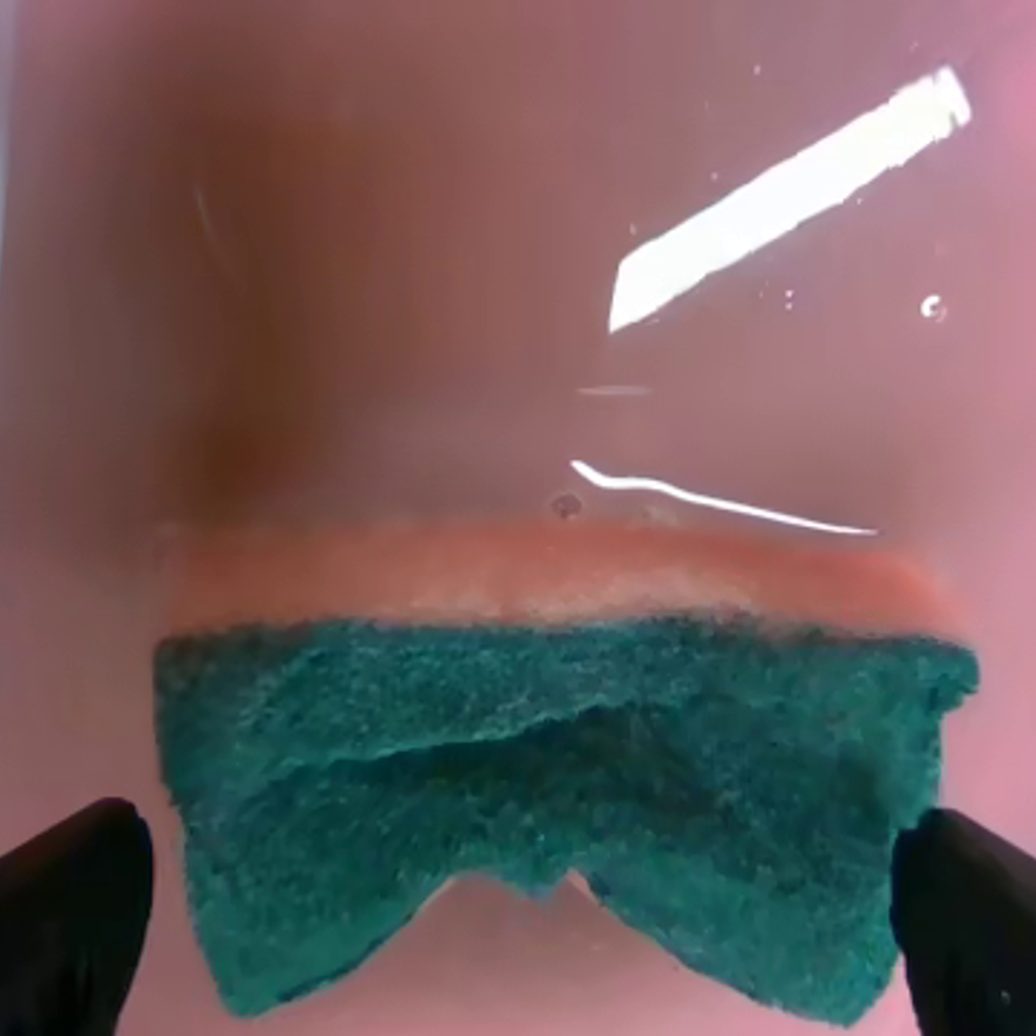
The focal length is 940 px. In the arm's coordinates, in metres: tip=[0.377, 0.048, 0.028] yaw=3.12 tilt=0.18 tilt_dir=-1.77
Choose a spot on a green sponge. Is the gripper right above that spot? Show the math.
Green sponge: pixel (565, 792)
Where the gripper would land: (514, 817)
Offset right in the image: about 0.006 m
Offset up in the image: about 0.003 m
Image right, in the arm's axes = (cos(yaw), sin(yaw)) = (cos(3.12), sin(3.12)) = (-1.000, 0.022)
Image up, in the arm's axes = (-sin(yaw), cos(yaw)) = (-0.022, -1.000)
Move = offset right * image right + offset up * image up = 0.006 * (-1.000, 0.022) + 0.003 * (-0.022, -1.000) = (-0.006, -0.003) m
New position = tip + move = (0.377, 0.048) + (-0.006, -0.003) = (0.371, 0.045) m
Length of the move = sqrt((-0.006)^2 + (-0.003)^2) = 0.007 m
Lined up (within 0.02 m)? 0.007 < 0.02, so yes
